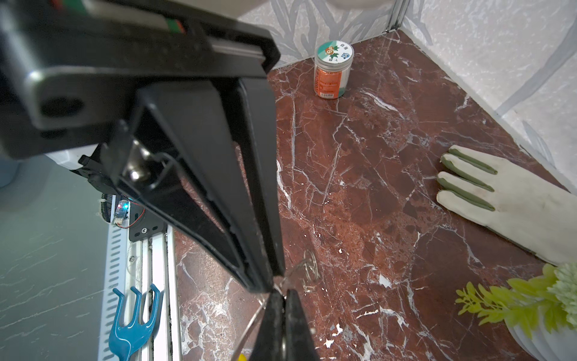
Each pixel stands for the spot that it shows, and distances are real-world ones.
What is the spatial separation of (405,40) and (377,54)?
3.89 inches

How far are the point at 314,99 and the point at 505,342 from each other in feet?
1.695

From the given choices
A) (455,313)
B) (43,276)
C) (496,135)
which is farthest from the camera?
(496,135)

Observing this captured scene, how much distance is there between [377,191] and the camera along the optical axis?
0.393 m

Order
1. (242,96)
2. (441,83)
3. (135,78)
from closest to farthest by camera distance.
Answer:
(135,78), (242,96), (441,83)

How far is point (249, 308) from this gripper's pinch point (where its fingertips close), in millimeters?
280

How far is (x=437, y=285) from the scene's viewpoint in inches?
12.55

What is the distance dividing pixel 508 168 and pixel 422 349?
33.4cm

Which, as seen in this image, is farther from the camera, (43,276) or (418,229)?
(43,276)

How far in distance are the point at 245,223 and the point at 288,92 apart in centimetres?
51.4

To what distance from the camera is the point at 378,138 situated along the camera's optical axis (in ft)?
1.458

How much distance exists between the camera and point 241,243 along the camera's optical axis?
0.077 metres

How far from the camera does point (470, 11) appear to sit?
1.502 ft

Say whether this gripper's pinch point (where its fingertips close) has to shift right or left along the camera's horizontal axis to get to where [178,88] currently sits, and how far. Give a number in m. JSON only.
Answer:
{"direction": "left", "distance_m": 0.028}

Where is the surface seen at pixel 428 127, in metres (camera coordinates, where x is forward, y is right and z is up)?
(0.445, 0.323, 0.112)

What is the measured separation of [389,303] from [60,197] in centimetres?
69.8

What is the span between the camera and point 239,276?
0.092m

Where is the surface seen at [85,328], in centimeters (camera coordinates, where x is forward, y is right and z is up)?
(33.8, -32.5, -22.9)

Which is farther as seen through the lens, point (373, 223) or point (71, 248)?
point (71, 248)

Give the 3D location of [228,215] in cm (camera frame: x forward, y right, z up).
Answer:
(7.1, -1.8, -1.1)

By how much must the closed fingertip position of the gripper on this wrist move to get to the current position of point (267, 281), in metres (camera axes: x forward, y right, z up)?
(-0.010, -0.005, 0.012)

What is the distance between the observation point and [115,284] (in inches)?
14.33

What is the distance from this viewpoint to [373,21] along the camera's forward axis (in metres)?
0.634

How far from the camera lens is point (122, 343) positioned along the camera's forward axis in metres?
0.315

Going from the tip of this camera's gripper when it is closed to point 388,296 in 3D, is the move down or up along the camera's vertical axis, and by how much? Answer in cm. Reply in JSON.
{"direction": "down", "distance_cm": 11.8}

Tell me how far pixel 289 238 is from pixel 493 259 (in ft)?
1.083

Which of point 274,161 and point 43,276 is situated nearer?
point 274,161
